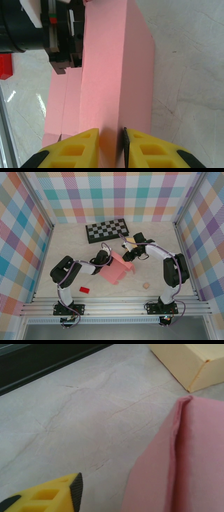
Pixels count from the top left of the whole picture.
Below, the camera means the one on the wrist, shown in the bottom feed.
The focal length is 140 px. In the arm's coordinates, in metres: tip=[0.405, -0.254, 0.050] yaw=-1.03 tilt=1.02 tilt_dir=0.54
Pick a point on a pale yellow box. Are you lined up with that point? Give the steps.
Pale yellow box: pixel (186, 362)
Where the gripper would land if lowered straight down: (110, 488)
Gap right in the image ≈ 0.089 m
Gap up in the image ≈ 0.129 m
Image right, in the arm's axes = (cos(yaw), sin(yaw)) = (cos(-1.03), sin(-1.03)) = (0.515, -0.857)
Image up, in the arm's axes = (-sin(yaw), cos(yaw)) = (0.857, 0.515)
Move = gap right × image right + gap up × image up = 0.089 × (0.515, -0.857) + 0.129 × (0.857, 0.515) = (0.156, -0.010) m
Goal = tip + move = (0.405, -0.254) + (0.156, -0.010) = (0.561, -0.264) m
Length of the move = √(0.156² + (-0.010)²) = 0.156 m
Lined up (within 0.02 m)? 0.156 ≥ 0.02, so no
